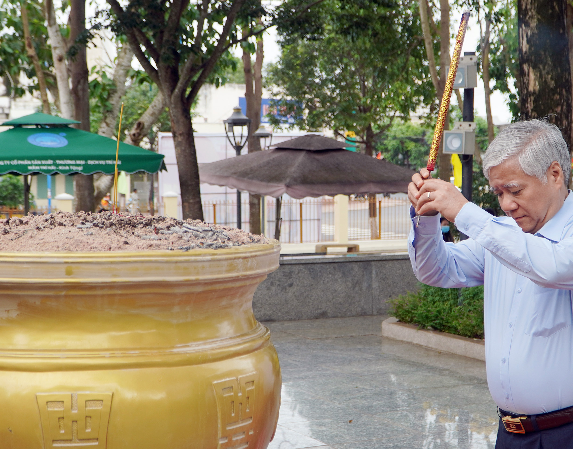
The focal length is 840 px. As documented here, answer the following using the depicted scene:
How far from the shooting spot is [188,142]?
40.0ft

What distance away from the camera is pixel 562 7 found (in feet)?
27.0

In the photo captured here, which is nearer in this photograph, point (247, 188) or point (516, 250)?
point (516, 250)

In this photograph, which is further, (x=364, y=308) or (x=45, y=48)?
(x=45, y=48)

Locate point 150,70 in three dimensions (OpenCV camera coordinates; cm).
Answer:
(-195, -220, 1205)

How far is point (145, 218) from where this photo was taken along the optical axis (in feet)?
7.84

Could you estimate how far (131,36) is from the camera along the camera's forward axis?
11.9m

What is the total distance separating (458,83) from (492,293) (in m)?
6.15

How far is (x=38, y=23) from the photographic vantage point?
1762 centimetres

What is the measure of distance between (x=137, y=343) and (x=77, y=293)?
0.19 meters

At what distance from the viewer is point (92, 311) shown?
6.43ft

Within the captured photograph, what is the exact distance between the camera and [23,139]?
12050 mm

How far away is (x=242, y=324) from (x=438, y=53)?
1753 cm

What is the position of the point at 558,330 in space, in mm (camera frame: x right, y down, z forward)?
(772, 300, 2346)

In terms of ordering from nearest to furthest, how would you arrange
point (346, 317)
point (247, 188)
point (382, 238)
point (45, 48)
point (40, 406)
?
point (40, 406) < point (346, 317) < point (247, 188) < point (45, 48) < point (382, 238)

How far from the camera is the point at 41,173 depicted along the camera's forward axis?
40.0 ft

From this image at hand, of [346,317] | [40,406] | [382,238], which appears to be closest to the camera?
[40,406]

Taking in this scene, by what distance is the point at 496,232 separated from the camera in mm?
2139

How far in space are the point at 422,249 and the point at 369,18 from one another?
37.1 ft

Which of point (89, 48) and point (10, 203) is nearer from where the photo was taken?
point (89, 48)

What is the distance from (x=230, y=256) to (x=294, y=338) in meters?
7.18

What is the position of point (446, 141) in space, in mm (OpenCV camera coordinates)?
(1532, -794, 7924)

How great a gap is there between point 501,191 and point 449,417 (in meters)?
3.65
